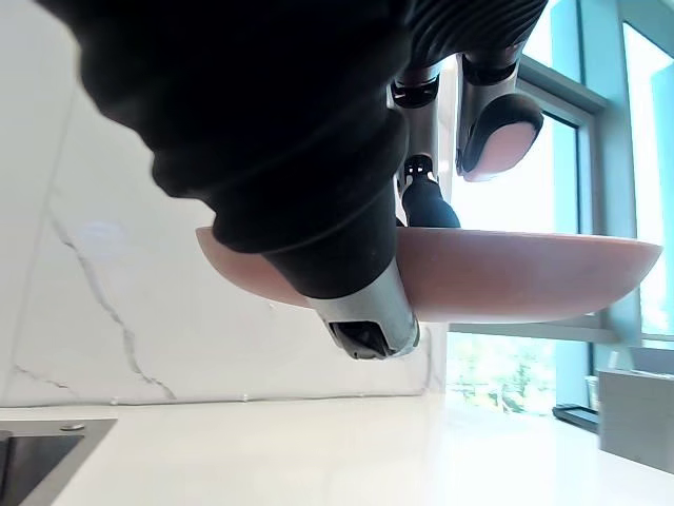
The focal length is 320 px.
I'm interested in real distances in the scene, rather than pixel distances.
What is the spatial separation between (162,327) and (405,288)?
0.446 metres

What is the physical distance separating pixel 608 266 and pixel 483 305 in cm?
4.1

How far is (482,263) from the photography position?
0.105 m

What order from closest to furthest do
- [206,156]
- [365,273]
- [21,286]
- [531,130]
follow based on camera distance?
[206,156] < [365,273] < [531,130] < [21,286]

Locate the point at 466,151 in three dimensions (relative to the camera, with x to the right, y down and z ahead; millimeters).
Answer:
(57, -47, 133)

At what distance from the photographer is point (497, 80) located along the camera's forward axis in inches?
4.58

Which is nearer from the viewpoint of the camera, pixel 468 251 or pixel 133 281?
pixel 468 251

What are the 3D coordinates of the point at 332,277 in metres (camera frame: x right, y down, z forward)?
(0.000, 0.003, 0.077)

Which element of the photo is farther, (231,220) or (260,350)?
(260,350)

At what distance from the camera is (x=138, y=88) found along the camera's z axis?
0.143 feet

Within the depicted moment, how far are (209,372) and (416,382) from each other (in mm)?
420

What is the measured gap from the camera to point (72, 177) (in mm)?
419

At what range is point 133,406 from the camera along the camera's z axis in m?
0.423

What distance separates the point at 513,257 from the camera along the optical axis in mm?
104

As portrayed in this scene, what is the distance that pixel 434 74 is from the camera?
127mm

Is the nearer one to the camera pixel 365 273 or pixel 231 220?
pixel 231 220

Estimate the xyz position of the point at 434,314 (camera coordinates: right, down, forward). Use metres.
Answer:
(0.040, 0.019, 0.122)

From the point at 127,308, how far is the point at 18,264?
0.441ft

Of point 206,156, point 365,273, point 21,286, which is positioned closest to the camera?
point 206,156

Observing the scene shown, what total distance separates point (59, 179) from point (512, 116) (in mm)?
519

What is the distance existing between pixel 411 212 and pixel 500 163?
41mm

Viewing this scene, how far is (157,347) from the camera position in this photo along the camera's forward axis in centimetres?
45.2

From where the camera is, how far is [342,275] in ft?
0.251
